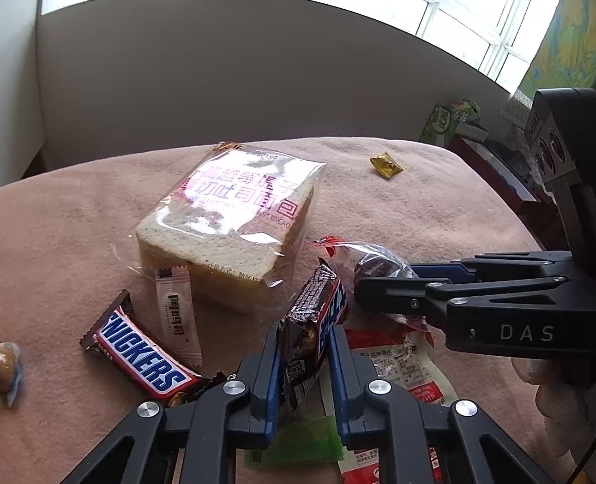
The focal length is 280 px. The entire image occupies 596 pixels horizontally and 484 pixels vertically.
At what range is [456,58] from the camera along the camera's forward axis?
2.065 feet

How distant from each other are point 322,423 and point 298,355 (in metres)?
0.044

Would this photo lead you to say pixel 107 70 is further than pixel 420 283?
Yes

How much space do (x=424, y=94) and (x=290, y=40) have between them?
0.441 m

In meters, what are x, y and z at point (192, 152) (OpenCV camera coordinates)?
(-0.096, -0.083, 0.240)

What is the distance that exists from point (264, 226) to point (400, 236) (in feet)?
0.403

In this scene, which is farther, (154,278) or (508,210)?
(508,210)

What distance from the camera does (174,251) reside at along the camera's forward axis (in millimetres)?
128

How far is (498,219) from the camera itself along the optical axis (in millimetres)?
296

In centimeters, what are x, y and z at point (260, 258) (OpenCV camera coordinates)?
(-1.8, 0.8, 13.4)

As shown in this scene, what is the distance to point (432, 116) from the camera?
0.776m

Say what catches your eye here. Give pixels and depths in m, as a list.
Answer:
- green wrapper [298,445]: 0.105 m

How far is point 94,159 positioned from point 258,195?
2.078 ft

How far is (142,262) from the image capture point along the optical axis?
0.457ft

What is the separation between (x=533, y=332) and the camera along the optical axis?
64 millimetres

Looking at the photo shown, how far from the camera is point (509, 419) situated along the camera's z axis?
126mm

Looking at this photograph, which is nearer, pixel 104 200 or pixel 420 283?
pixel 420 283

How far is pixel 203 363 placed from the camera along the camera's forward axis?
126 millimetres
